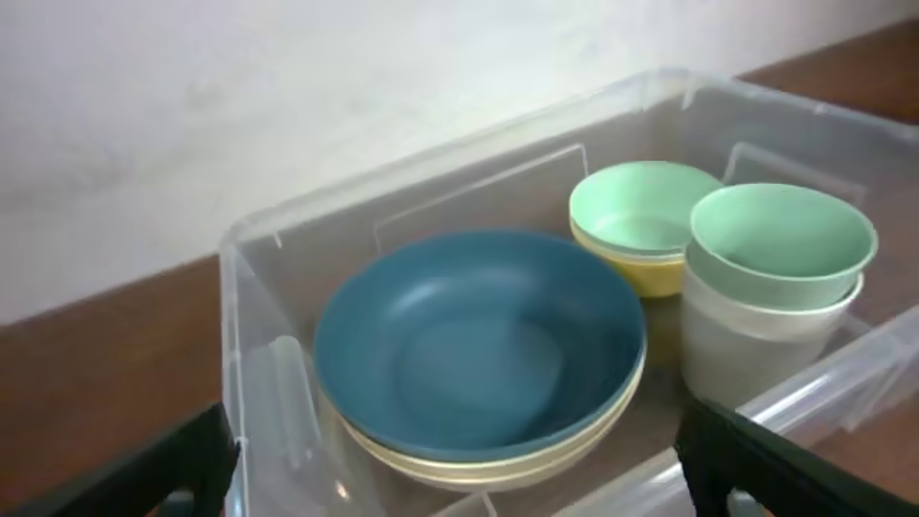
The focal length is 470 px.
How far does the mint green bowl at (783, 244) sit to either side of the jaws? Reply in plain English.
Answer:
I need to move sideways to line up with the mint green bowl at (783, 244), and the move is 0.176 metres right.
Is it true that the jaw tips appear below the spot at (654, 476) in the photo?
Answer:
No.
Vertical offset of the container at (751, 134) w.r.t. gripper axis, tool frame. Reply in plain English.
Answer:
To bring the jaws onto the container at (751, 134) vertically in the wrist view, the gripper should travel 0.003 metres up.
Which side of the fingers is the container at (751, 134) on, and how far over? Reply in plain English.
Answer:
The side offset from the fingertips to the container at (751, 134) works out to 0.221 metres right.
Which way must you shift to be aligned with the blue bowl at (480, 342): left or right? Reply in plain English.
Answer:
Measured against the claw, the blue bowl at (480, 342) lies right.
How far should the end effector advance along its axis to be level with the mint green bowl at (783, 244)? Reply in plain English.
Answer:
In the pointing direction, the distance still to close between the jaws and the mint green bowl at (783, 244) is 0.159 metres.
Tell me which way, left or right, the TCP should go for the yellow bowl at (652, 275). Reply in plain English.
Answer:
With respect to the fingers, the yellow bowl at (652, 275) is located on the right.
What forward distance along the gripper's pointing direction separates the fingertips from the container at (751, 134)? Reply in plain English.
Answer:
Only counting the approach direction, the container at (751, 134) is forward of the fingertip plane by 0.288 metres.
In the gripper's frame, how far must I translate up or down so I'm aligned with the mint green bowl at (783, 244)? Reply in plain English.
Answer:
The up/down move of the end effector in its own frame that lines it up with the mint green bowl at (783, 244) is 0.031 metres down.
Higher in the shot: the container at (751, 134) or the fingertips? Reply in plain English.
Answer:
In the shot, the container at (751, 134) appears higher than the fingertips.
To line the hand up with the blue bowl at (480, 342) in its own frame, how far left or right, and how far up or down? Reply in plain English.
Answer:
To center the blue bowl at (480, 342) on the tool axis, the gripper moves 0.014 metres right and 0.133 metres down.
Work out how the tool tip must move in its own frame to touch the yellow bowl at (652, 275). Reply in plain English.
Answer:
In the gripper frame, the offset from the fingertips to the yellow bowl at (652, 275) is 0.138 metres right, 0.086 metres down and 0.227 metres forward.
